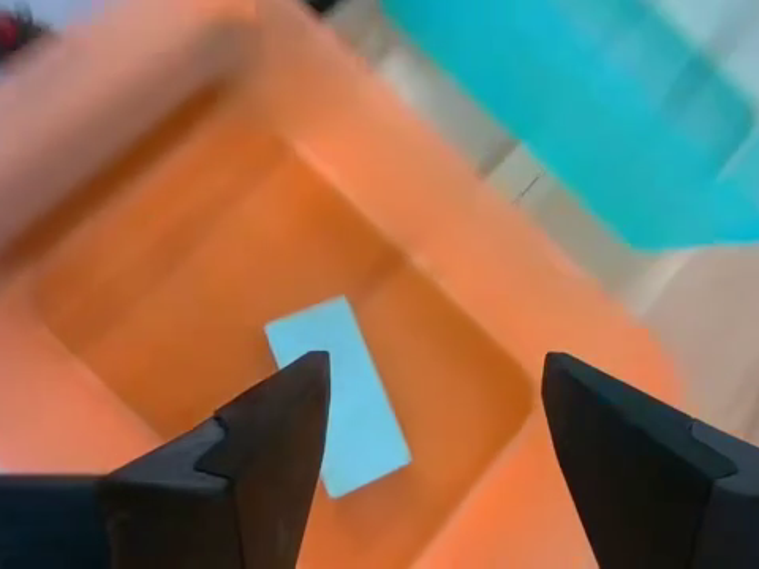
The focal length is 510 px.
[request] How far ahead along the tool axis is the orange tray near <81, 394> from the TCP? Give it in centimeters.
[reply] 5 centimeters
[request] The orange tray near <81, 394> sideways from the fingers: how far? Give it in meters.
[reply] left 0.11 meters
